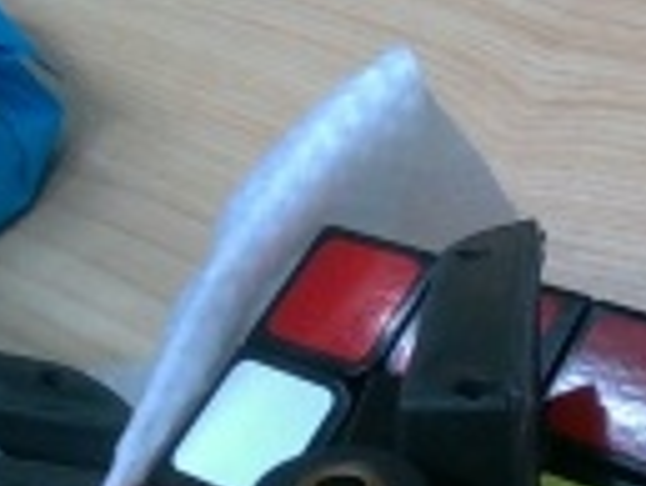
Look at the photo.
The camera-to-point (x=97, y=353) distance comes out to 9 in.
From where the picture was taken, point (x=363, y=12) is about 10 in away.
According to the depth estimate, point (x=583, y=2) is 9 in from the camera.
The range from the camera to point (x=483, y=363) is 3 in.
